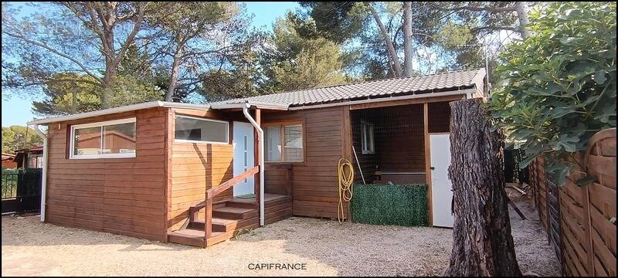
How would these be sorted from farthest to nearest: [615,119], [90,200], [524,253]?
1. [90,200]
2. [524,253]
3. [615,119]

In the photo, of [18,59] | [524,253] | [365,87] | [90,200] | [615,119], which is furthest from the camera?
[365,87]

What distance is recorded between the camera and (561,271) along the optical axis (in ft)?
11.4

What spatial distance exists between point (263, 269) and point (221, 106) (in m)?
3.42

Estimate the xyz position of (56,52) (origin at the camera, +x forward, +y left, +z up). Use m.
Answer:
(3.77, 2.94, 1.00)

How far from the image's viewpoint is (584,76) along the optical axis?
2.92 metres

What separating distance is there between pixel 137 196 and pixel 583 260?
6067 mm

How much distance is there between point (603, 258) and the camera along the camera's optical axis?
2219 mm

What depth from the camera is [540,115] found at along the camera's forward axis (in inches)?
124

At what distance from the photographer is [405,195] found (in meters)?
6.16

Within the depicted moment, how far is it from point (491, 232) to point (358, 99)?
3747 millimetres

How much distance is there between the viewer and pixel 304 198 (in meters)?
7.14

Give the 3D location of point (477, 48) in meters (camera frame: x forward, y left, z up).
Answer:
(8.91, -4.61, 2.49)

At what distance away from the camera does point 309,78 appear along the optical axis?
1559 centimetres

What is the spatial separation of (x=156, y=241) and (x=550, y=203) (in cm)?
584

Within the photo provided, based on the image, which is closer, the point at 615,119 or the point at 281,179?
the point at 615,119

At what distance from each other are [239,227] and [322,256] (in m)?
1.95

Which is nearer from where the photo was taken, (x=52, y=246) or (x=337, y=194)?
(x=52, y=246)

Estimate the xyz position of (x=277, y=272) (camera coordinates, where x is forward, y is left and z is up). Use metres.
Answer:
(3.41, 0.33, -1.40)

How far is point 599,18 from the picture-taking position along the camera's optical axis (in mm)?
3002

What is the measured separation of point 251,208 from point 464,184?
394 centimetres

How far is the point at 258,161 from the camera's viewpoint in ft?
20.7

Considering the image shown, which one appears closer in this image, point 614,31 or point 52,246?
point 614,31
